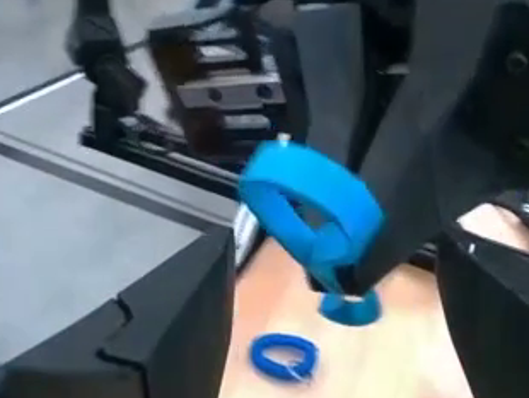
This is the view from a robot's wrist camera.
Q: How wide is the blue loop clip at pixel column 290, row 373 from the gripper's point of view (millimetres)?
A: Something like 58 mm.
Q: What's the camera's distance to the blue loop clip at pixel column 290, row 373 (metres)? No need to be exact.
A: About 0.46 m from the camera.
